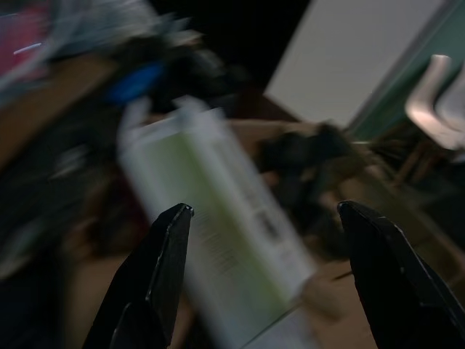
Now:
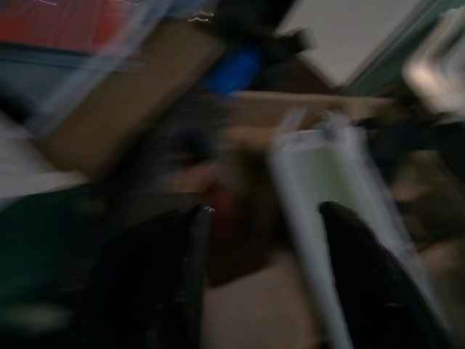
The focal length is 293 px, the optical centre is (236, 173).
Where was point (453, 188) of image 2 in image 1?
[401, 202]
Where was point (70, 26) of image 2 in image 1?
out of view
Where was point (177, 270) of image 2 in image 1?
on the gripper
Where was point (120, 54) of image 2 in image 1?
[15, 82]
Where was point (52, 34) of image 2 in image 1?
out of view
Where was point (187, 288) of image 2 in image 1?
on the gripper
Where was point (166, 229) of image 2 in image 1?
on the gripper
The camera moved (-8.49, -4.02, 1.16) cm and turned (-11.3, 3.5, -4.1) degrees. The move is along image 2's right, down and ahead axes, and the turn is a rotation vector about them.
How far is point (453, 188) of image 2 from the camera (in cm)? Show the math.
In image 1: (401, 202)
Lens distortion: small
Corrected for the turn = (401, 202) rotated by (11.3, -3.5, 4.1) degrees = (377, 155)
Shift in x = 377 - 453 = -76 px
Pixels from centre = 377 - 236 = 141 px
Depth = (focal length × move right - pixels from centre × move ahead) / shift = (293 × (-8.49) - 141 × 1.16) / (-76) = (-2487.57 - 163.56) / (-76) = -2651.13 / (-76) = 34.9 cm
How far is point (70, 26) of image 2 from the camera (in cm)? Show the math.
In image 1: out of view, so can't triangulate
Estimated depth ≈ 14.2 cm
